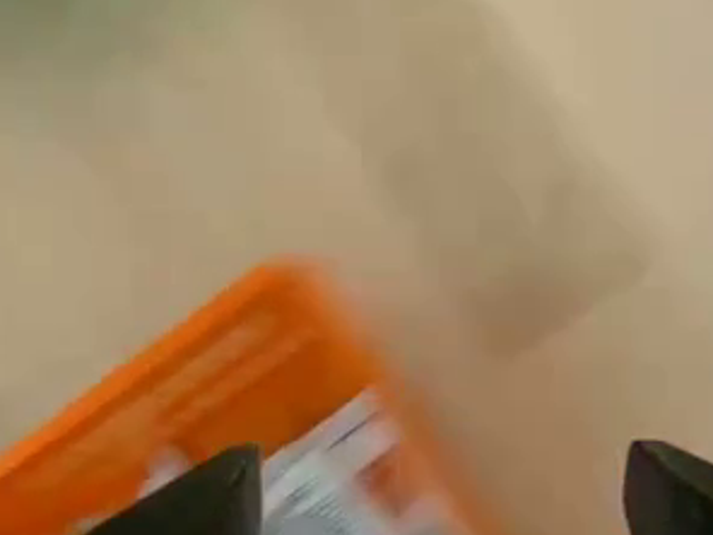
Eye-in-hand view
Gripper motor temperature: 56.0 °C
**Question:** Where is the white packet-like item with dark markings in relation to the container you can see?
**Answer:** Inside the container

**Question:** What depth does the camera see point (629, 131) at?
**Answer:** About 194 mm.

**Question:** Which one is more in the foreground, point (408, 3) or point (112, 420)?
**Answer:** Point (112, 420).

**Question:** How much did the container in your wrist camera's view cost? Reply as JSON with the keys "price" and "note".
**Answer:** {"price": null, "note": "The price can't be told from the photo."}

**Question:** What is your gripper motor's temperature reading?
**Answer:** 56.0 °C

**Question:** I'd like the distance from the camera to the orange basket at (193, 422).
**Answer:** About 210 mm.

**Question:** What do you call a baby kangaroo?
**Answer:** A baby kangaroo is called a joey.

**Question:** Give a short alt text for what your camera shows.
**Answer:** Blurry view of an orange container on a beige surface

